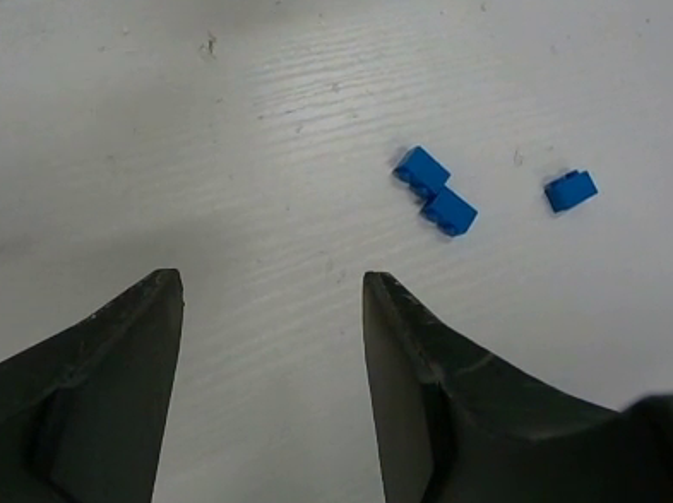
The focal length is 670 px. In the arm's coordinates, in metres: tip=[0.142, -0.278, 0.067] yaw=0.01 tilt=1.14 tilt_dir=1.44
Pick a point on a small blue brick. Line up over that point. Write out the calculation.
Small blue brick: pixel (574, 187)
Going straight down, the gripper lands at: (231, 310)
Offset right in the picture: about 0.125 m
Offset up in the picture: about 0.046 m
Picture right, in the arm's axes = (cos(yaw), sin(yaw)) = (cos(0.01), sin(0.01)) = (1.000, 0.010)
Picture up, in the arm's axes = (-sin(yaw), cos(yaw)) = (-0.010, 1.000)
Move = offset right * picture right + offset up * picture up = 0.125 * (1.000, 0.010) + 0.046 * (-0.010, 1.000) = (0.125, 0.047) m
New position = tip + move = (0.142, -0.278) + (0.125, 0.047) = (0.267, -0.231) m
Distance to move = sqrt(0.125^2 + 0.047^2) = 0.134 m
Lined up before moving (within 0.02 m)? 0.134 >= 0.02, so no
